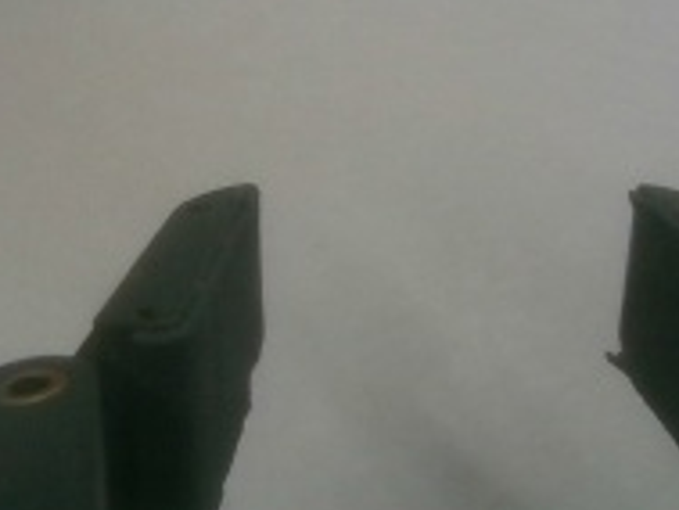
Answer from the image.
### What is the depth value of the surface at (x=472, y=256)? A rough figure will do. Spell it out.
Seven inches

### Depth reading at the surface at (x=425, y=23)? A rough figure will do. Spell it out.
Nine inches

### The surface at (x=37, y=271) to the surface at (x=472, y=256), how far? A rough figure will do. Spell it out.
Four inches

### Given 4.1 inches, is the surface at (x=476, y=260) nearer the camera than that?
No

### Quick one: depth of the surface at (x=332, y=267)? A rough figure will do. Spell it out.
Seven inches

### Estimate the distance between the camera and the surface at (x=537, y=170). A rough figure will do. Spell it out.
Eight inches

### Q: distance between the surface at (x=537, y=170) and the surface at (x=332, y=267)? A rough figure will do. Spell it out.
Two inches

